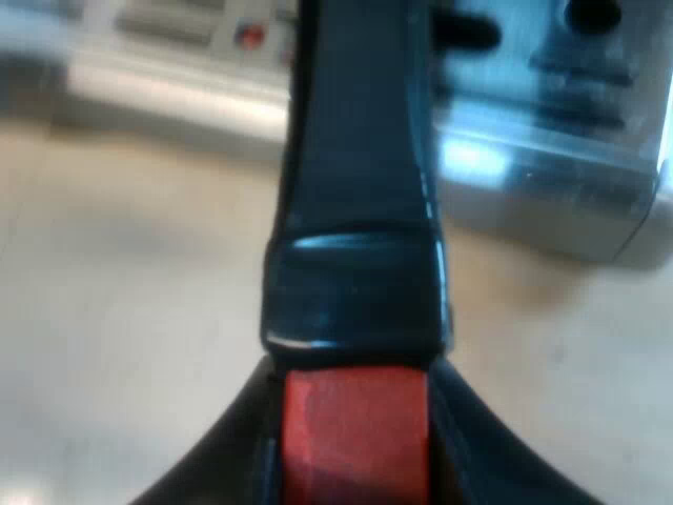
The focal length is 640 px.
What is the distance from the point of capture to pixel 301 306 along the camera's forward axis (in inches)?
3.76

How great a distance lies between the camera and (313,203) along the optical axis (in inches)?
3.94

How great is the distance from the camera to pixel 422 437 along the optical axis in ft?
0.300

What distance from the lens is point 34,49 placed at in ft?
0.778

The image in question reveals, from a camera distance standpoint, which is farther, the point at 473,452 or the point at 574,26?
the point at 574,26

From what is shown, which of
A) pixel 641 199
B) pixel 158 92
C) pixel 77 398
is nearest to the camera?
pixel 641 199

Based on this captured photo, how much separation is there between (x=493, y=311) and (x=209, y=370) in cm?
11.5

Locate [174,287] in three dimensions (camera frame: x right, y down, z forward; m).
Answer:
(-0.071, 0.010, 0.267)

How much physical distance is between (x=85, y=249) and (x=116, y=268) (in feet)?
0.054

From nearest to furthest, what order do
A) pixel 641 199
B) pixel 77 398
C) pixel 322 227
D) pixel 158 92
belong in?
1. pixel 322 227
2. pixel 641 199
3. pixel 158 92
4. pixel 77 398

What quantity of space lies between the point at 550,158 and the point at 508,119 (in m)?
0.019

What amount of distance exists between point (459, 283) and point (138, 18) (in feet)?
0.517

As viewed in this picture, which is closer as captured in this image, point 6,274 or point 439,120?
point 439,120

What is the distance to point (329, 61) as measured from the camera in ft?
0.357

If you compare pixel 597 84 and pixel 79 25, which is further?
pixel 79 25

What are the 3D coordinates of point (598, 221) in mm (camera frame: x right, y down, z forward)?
(85, -14, 216)

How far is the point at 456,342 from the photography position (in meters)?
0.253

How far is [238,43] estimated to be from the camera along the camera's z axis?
9.12 inches

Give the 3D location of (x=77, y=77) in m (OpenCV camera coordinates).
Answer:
(-0.098, -0.068, 0.237)

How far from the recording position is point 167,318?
0.264m

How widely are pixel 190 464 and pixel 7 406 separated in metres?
0.221

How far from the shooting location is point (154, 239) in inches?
10.77

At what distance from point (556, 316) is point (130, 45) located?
0.190 m
